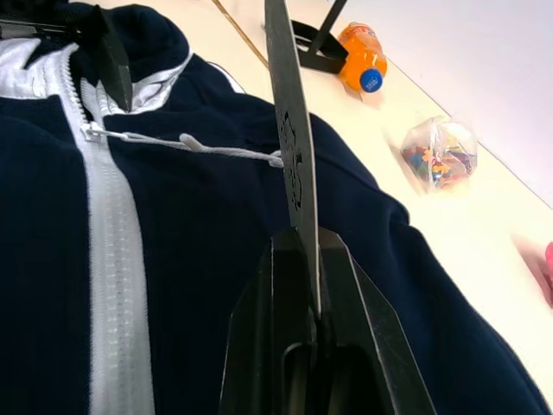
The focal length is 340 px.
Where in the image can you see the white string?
(186, 143)

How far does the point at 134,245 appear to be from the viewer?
0.434 feet

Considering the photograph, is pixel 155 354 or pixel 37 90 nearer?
pixel 155 354

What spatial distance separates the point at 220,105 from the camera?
248 millimetres

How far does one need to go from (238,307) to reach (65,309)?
0.251ft

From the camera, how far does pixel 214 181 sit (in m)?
0.174

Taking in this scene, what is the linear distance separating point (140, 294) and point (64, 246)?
0.108 ft

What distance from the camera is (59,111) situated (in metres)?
0.177

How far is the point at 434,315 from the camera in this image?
163mm

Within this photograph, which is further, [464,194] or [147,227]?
[464,194]

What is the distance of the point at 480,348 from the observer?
154 millimetres

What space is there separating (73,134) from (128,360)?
0.120m

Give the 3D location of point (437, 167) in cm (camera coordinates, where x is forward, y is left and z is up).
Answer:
(39.5, -19.2, 4.8)

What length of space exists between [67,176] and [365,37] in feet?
1.426

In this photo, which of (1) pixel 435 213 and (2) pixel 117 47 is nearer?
(2) pixel 117 47

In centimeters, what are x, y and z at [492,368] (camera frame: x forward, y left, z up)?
(15.0, -9.7, -7.1)

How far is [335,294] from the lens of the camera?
6.4 cm

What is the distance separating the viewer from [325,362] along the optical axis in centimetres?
6.0
